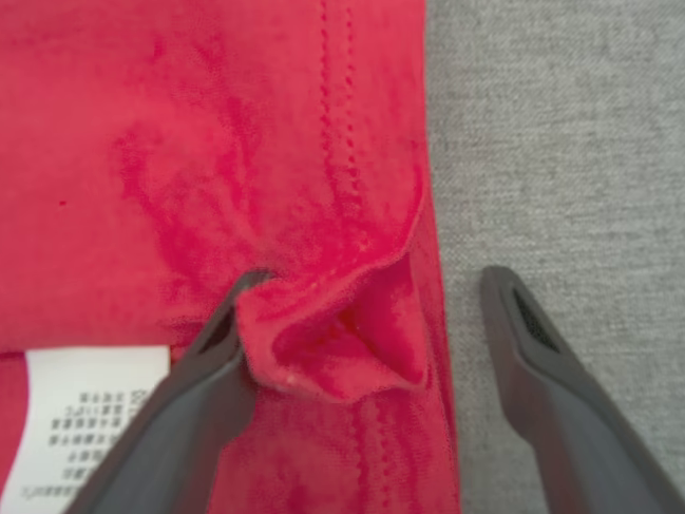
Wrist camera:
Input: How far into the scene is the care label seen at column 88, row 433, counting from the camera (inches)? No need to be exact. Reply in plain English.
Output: The distance from the camera to the care label seen at column 88, row 433 is 4 in.
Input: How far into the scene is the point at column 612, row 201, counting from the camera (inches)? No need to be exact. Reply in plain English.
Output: The distance from the camera to the point at column 612, row 201 is 4 in.
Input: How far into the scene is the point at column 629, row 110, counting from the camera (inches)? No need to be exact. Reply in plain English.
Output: The distance from the camera to the point at column 629, row 110 is 4 in.
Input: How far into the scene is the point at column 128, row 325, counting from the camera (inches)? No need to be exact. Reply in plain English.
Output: The distance from the camera to the point at column 128, row 325 is 4 in.
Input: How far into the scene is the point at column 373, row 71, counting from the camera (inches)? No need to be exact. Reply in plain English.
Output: The distance from the camera to the point at column 373, row 71 is 4 in.
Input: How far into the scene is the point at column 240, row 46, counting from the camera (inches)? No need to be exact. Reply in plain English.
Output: The distance from the camera to the point at column 240, row 46 is 4 in.
